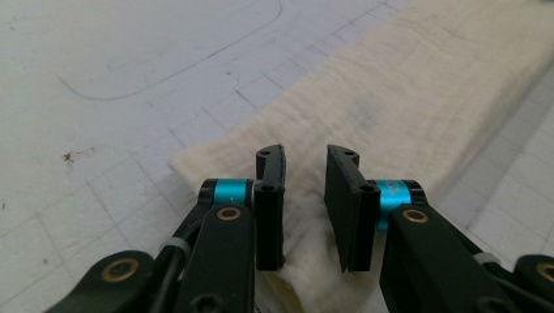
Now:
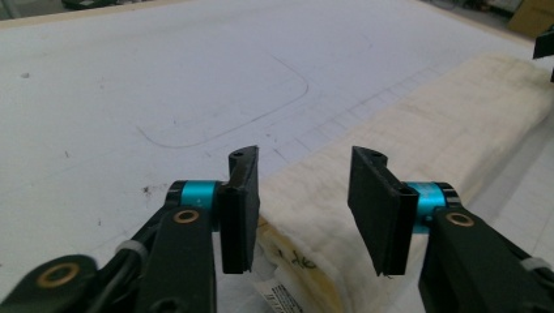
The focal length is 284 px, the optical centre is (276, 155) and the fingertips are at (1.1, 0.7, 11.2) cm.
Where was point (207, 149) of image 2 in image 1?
[149, 97]
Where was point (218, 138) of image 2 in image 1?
[164, 83]
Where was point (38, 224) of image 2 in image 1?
out of view
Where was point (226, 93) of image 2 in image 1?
[176, 24]
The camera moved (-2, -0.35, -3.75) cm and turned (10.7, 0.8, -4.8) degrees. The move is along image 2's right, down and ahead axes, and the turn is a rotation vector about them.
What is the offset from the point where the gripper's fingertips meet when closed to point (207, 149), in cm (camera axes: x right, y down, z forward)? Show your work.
Match in image 1: (149, 97)
Lens distortion: small
Without the rotation = (149, 97) rotated by (-10.7, -0.8, 4.8) degrees = (150, 140)
Disparity in x = 150 − 207 = -57 px
Pixels from centre = 150 − 276 = -126 px
Depth = (focal length × move right − pixels from centre × move ahead) ÷ disparity = (284 × (-2) − (-126) × (-3.75)) ÷ (-57) = (-568 − 472.5) ÷ (-57) = -1040.5 ÷ (-57) = 18.3 cm
Right of the camera = (x − centre x) × depth ÷ focal length = (207 − 276) × 18.3 ÷ 284 = -4.4 cm
Down from the camera = (y − centre y) × depth ÷ focal length = (149 − 155) × 18.3 ÷ 284 = -0.4 cm
Offset = (right, down, depth) − fingertips = (-4.4, -0.4, 18.3) − (1.1, 0.7, 11.2) = (-5.5, -1.1, 7.1) cm
Would closing now pinch that exact spot? no
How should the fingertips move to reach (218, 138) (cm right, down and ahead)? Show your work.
Match in image 1: (164, 83)
Lens distortion: small
Without the rotation = (164, 83) rotated by (-10.7, -0.8, 4.8) degrees = (167, 128)
Disparity in x = 167 − 218 = -51 px
Pixels from centre = 167 − 276 = -109 px
Depth = (focal length × move right − pixels from centre × move ahead) ÷ disparity = (284 × (-2) − (-109) × (-3.75)) ÷ (-51) = (-568 − 408.75) ÷ (-51) = -976.75 ÷ (-51) = 19.2 cm
Right of the camera = (x − centre x) × depth ÷ focal length = (218 − 276) × 19.2 ÷ 284 = -3.9 cm
Down from the camera = (y − centre y) × depth ÷ focal length = (138 − 155) × 19.2 ÷ 284 = -1.1 cm
Offset = (right, down, depth) − fingertips = (-3.9, -1.1, 19.2) − (1.1, 0.7, 11.2) = (-5.0, -1.8, 8.0) cm
Would closing now pinch that exact spot? no
